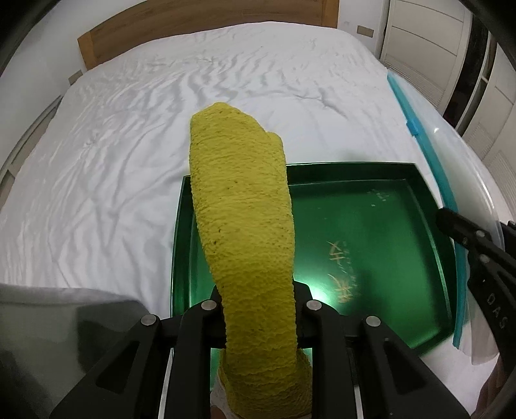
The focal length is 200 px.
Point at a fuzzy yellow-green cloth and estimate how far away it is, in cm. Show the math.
Location: (237, 162)
Edges: (209, 266), (293, 255)
Size in the image = √((293 − 209)² + (266 − 255)²) = 85 px
Physical size ≈ 3.5 cm
Depth = focal length × physical size ÷ size in the image = 200 × 3.5 ÷ 85 = 8.2 cm
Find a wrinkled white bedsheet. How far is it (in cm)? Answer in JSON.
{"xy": [88, 213], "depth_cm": 19.8}
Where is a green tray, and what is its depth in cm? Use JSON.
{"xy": [371, 249], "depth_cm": 18.0}
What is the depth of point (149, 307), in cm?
15.1
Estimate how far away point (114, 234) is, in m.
0.18
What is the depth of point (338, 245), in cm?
18.4
